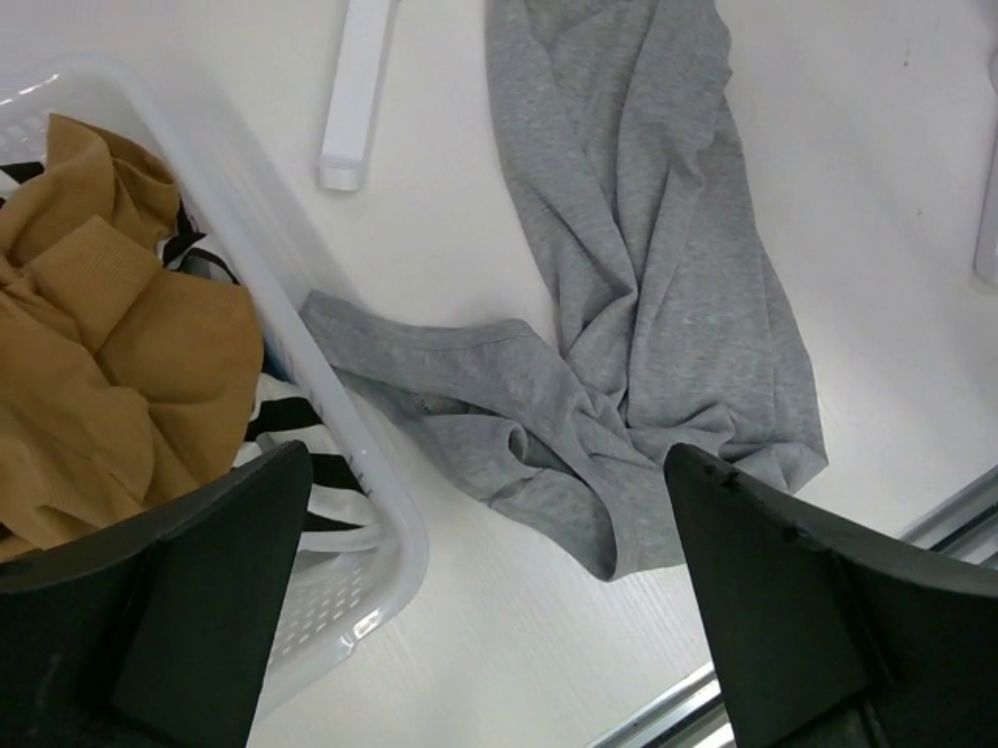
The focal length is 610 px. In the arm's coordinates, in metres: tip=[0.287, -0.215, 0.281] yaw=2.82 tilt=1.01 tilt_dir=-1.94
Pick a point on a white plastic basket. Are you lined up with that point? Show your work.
White plastic basket: pixel (340, 599)
Spot straight below the gripper: (469, 463)
Error right in the image ≈ -0.069 m
Error up in the image ≈ -0.075 m
Image right, in the arm's axes = (cos(yaw), sin(yaw)) = (cos(2.82), sin(2.82)) = (-0.949, 0.316)
Image up, in the arm's axes = (-sin(yaw), cos(yaw)) = (-0.316, -0.949)
Move = error right * image right + error up * image up = -0.069 * (-0.949, 0.316) + (-0.075) * (-0.316, -0.949) = (0.089, 0.049) m
Goal = tip + move = (0.287, -0.215) + (0.089, 0.049) = (0.376, -0.166) m
Distance to move = sqrt(0.089^2 + 0.049^2) = 0.102 m
Lined up (within 0.02 m)? 0.102 >= 0.02, so no
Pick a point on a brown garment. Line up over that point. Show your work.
Brown garment: pixel (133, 359)
Spot straight below the gripper: (469, 463)
Error right in the image ≈ -0.172 m
Error up in the image ≈ 0.049 m
Image right, in the arm's axes = (cos(yaw), sin(yaw)) = (cos(2.82), sin(2.82)) = (-0.949, 0.316)
Image up, in the arm's axes = (-sin(yaw), cos(yaw)) = (-0.316, -0.949)
Move = error right * image right + error up * image up = -0.172 * (-0.949, 0.316) + 0.049 * (-0.316, -0.949) = (0.148, -0.101) m
Goal = tip + move = (0.287, -0.215) + (0.148, -0.101) = (0.435, -0.316) m
Distance to move = sqrt(0.148^2 + (-0.101)^2) = 0.179 m
Lined up before moving (within 0.02 m)? 0.179 >= 0.02, so no
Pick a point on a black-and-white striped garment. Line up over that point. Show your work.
Black-and-white striped garment: pixel (340, 525)
Spot straight below the gripper: (469, 463)
Error right in the image ≈ -0.072 m
Error up in the image ≈ -0.036 m
Image right, in the arm's axes = (cos(yaw), sin(yaw)) = (cos(2.82), sin(2.82)) = (-0.949, 0.316)
Image up, in the arm's axes = (-sin(yaw), cos(yaw)) = (-0.316, -0.949)
Move = error right * image right + error up * image up = -0.072 * (-0.949, 0.316) + (-0.036) * (-0.316, -0.949) = (0.080, 0.011) m
Goal = tip + move = (0.287, -0.215) + (0.080, 0.011) = (0.367, -0.204) m
Distance to move = sqrt(0.080^2 + 0.011^2) = 0.081 m
Lined up before moving (within 0.02 m)? 0.081 >= 0.02, so no
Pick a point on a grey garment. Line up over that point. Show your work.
Grey garment: pixel (618, 136)
Spot straight below the gripper: (469, 463)
Error right in the image ≈ 0.105 m
Error up in the image ≈ 0.238 m
Image right, in the arm's axes = (cos(yaw), sin(yaw)) = (cos(2.82), sin(2.82)) = (-0.949, 0.316)
Image up, in the arm's axes = (-sin(yaw), cos(yaw)) = (-0.316, -0.949)
Move = error right * image right + error up * image up = 0.105 * (-0.949, 0.316) + 0.238 * (-0.316, -0.949) = (-0.175, -0.193) m
Goal = tip + move = (0.287, -0.215) + (-0.175, -0.193) = (0.112, -0.408) m
Distance to move = sqrt((-0.175)^2 + (-0.193)^2) = 0.261 m
Lined up before moving (within 0.02 m)? 0.261 >= 0.02, so no
